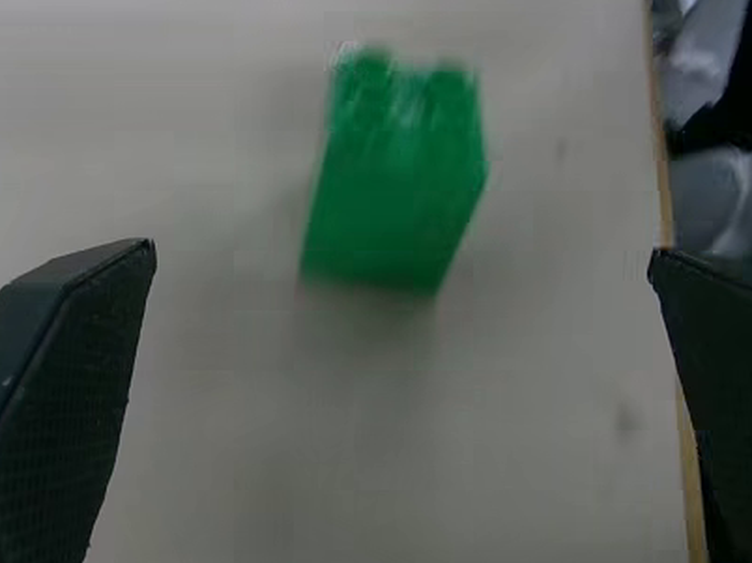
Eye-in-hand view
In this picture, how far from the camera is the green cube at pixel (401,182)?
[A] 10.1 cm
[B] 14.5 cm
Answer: [B] 14.5 cm
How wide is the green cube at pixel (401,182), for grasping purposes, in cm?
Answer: 3.1 cm
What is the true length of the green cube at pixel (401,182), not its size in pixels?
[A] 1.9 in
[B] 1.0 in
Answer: [A] 1.9 in
